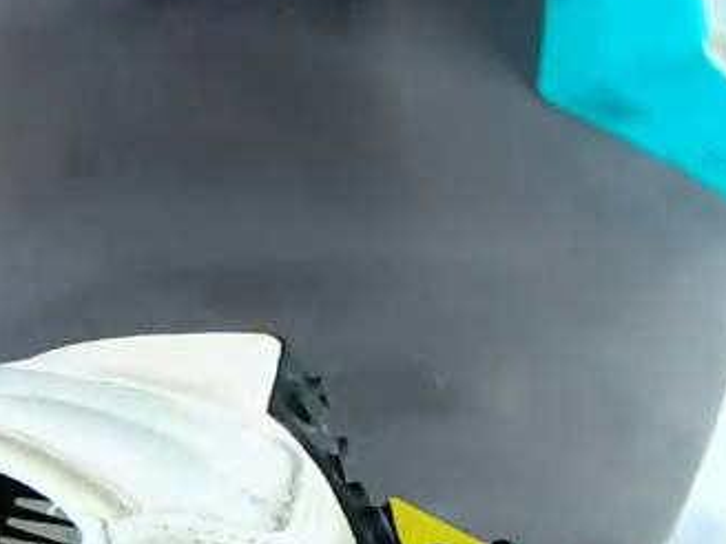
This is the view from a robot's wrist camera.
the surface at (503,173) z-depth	29 centimetres
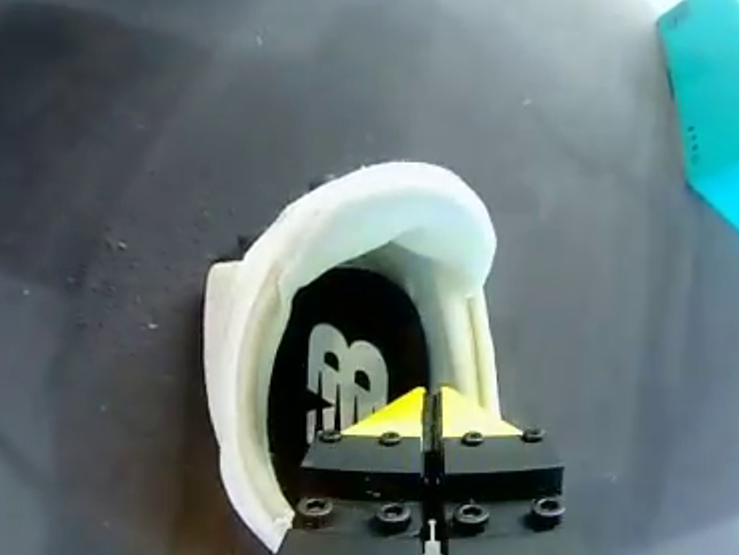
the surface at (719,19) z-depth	29 centimetres
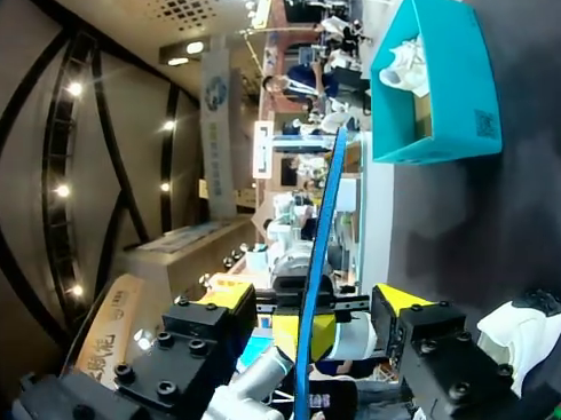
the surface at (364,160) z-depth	129 centimetres
